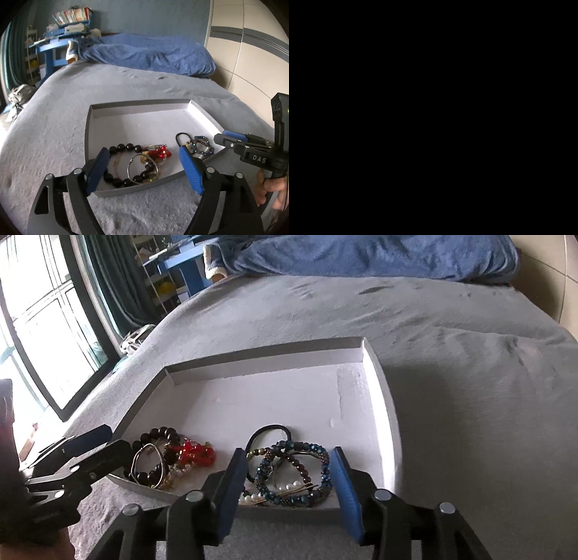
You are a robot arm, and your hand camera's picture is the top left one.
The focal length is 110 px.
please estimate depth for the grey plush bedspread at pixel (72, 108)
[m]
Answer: 0.267
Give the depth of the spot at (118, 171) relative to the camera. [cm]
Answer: 15.7
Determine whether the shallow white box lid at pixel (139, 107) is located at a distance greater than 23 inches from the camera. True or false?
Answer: False.
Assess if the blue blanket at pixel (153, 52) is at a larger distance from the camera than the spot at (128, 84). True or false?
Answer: True.
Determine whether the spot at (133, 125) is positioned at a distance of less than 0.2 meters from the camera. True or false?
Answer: False.
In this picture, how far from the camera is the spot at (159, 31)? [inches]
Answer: 51.3
